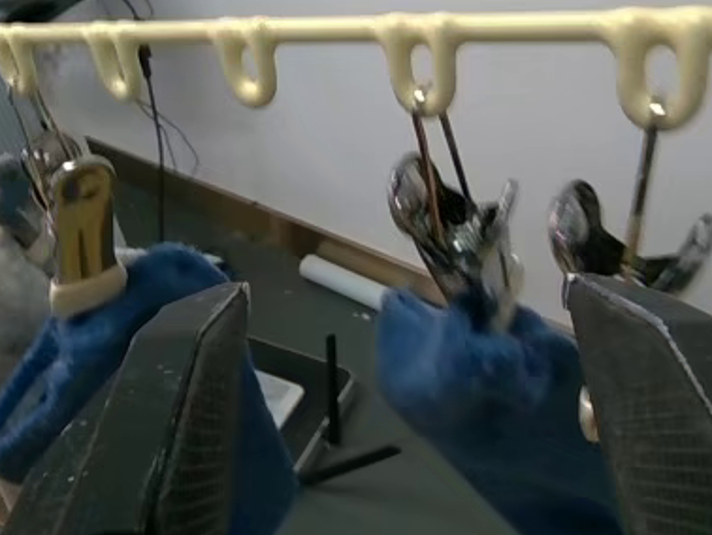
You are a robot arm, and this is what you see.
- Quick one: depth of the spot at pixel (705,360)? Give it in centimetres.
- Looks like 7.4 centimetres.
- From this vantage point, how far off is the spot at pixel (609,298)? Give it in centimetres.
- The spot at pixel (609,298) sits about 9.5 centimetres away.
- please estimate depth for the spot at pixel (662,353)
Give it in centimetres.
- 7.8 centimetres, roughly.
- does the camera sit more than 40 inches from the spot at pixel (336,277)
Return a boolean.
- True
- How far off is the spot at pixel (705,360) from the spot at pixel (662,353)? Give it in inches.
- I get 0.2 inches.
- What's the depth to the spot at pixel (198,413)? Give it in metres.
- The depth is 0.076 metres.
